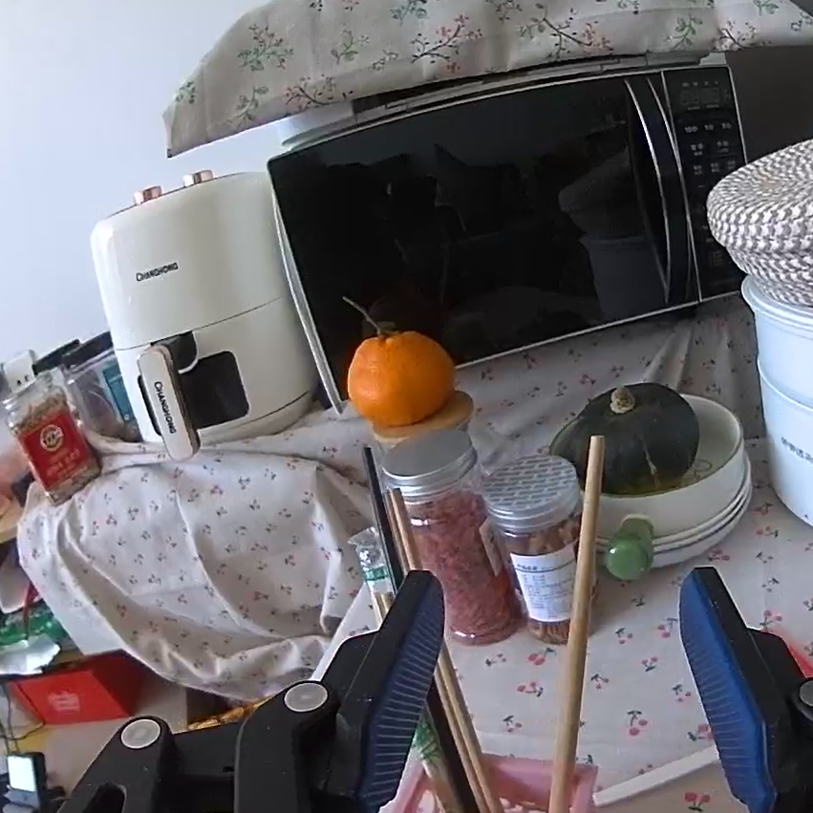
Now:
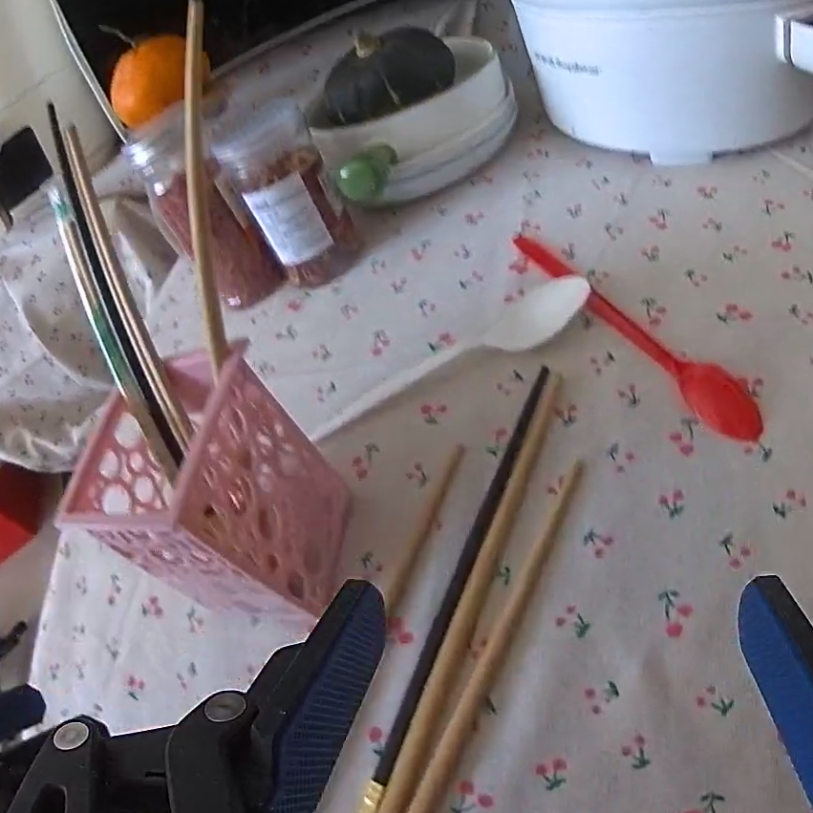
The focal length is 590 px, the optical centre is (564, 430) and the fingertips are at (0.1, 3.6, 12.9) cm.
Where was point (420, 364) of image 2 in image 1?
[686, 757]
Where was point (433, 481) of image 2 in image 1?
out of view
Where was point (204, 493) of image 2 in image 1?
out of view
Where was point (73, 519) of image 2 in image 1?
out of view
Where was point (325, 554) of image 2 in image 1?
out of view
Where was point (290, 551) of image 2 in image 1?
out of view
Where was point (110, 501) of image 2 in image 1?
out of view
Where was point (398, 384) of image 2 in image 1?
[667, 775]
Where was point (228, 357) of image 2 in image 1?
[577, 785]
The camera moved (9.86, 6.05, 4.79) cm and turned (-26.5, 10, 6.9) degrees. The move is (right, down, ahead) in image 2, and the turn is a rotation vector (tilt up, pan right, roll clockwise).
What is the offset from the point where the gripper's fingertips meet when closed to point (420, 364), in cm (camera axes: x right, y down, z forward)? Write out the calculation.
Match in image 1: (686, 757)
Lens distortion: too large to triangulate
Estimated depth ~ 29.2 cm
Right of the camera ~ -7.3 cm
Down from the camera ~ -3.3 cm
Offset = (right, down, depth) - fingertips = (-7.3, -3.3, 29.2) - (0.1, 3.6, 12.9) = (-7.4, -6.9, 16.3) cm
Is that point where the fingertips would close? no
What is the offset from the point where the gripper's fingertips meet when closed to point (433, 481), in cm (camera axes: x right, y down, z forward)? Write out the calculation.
Match in image 1: out of view, so can't triangulate
Estimated depth ~ 26.4 cm
Right of the camera ~ -6.0 cm
Down from the camera ~ 2.4 cm
Offset = (right, down, depth) - fingertips = (-6.0, 2.4, 26.4) - (0.1, 3.6, 12.9) = (-6.1, -1.2, 13.5) cm
Is that point where the fingertips would close? no
